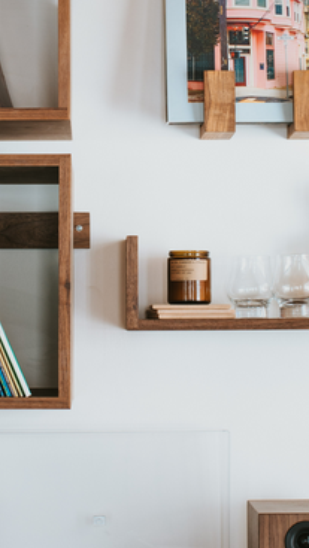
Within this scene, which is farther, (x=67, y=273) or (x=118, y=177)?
(x=118, y=177)

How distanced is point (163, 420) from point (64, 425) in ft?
0.70

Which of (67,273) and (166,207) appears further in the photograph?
(166,207)

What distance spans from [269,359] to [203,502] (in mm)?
339

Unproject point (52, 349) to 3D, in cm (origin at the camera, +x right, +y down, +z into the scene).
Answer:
(-20, 15, 142)

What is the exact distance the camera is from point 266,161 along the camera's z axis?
5.23 ft

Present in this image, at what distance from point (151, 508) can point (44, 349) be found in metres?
0.43

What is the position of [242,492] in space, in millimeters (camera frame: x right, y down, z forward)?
(192, 476, 1561)

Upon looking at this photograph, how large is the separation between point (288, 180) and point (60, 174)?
0.54m

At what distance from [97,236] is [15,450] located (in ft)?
1.62

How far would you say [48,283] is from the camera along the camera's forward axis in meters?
1.45

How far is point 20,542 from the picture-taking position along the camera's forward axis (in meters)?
1.54

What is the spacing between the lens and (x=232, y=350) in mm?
1577

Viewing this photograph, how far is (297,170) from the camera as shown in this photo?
1.60 meters

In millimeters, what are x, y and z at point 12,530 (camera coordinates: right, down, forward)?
(-301, 547, 1542)

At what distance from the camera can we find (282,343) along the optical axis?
158 cm

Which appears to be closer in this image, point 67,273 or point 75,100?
point 67,273

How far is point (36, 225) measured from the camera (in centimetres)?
147

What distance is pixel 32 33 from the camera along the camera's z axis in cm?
158

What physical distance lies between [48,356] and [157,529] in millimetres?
454

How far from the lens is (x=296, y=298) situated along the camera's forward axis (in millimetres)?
1458
